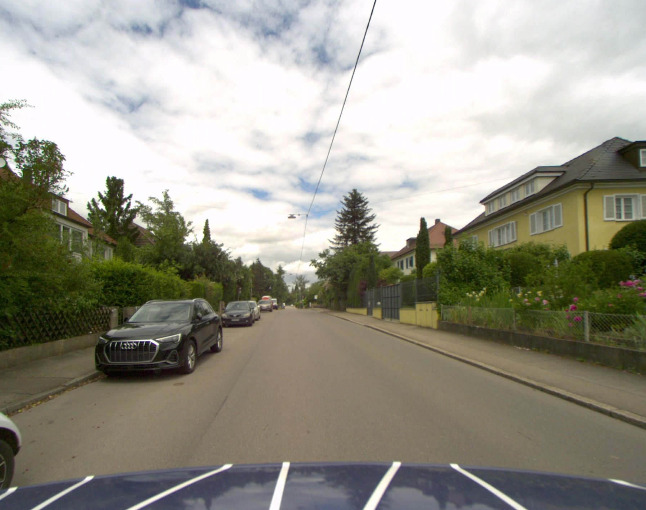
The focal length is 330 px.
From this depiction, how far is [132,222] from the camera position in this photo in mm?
34926

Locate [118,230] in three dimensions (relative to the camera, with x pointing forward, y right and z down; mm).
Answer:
(31318, -20659, -2536)

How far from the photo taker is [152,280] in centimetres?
1328

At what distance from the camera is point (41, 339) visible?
7013mm

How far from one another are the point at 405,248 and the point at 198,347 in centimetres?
4440

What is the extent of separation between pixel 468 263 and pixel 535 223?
12010 millimetres

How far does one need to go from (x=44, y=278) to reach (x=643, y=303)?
46.2 ft

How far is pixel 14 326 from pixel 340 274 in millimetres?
28070

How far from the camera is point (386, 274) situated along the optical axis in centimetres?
2846

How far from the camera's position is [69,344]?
7930 mm

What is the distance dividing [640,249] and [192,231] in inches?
1161

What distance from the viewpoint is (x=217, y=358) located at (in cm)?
872

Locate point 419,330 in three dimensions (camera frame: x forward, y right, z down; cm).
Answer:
(1401, 394, 323)

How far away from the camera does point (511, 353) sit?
28.5 ft

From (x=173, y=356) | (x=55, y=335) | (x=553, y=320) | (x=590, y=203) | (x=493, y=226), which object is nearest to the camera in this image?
(x=173, y=356)

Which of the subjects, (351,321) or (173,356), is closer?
(173,356)

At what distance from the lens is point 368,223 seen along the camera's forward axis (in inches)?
2339

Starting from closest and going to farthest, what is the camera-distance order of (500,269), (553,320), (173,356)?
(173,356), (553,320), (500,269)

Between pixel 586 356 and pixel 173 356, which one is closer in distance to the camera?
pixel 173 356

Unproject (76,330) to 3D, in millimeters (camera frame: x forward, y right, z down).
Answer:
(8259, -6947, 2082)

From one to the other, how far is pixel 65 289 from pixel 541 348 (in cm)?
1298

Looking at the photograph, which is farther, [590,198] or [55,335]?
[590,198]

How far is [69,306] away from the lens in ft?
27.1
